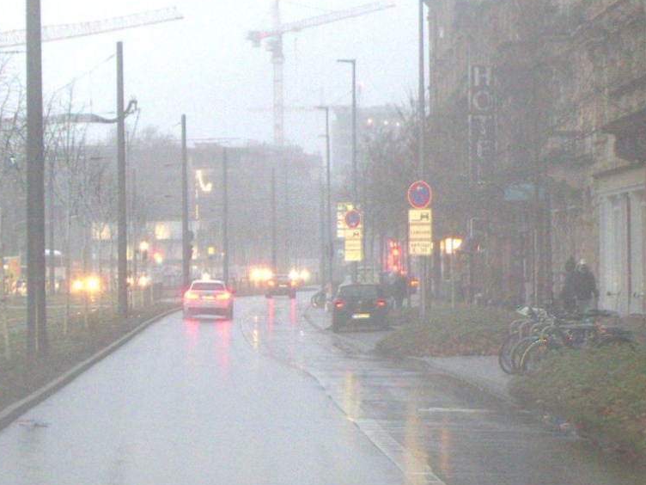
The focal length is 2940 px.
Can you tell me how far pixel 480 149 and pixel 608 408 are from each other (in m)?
32.8

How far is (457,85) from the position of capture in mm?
64852

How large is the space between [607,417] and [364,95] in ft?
109

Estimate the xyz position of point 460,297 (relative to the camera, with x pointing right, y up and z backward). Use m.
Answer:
(3.03, -1.20, -64.92)

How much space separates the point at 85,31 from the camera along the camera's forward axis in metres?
54.6

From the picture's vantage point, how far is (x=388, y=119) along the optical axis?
65082mm

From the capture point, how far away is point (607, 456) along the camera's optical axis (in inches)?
1252

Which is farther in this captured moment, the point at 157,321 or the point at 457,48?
the point at 457,48

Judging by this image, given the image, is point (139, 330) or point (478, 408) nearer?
point (139, 330)

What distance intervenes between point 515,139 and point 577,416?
30110 mm

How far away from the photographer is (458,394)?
64893mm

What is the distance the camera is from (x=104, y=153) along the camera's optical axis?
5473 centimetres

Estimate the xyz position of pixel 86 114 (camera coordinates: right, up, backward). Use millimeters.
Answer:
(-4383, 2346, -54603)

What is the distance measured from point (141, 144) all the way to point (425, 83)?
11.9 meters

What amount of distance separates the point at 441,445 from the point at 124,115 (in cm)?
1380

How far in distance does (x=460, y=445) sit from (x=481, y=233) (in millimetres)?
4674

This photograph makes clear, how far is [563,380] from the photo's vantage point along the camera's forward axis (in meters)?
38.5

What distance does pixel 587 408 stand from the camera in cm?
3486

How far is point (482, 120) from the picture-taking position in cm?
6495

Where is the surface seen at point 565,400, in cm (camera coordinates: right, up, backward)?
(298, -192, -3615)
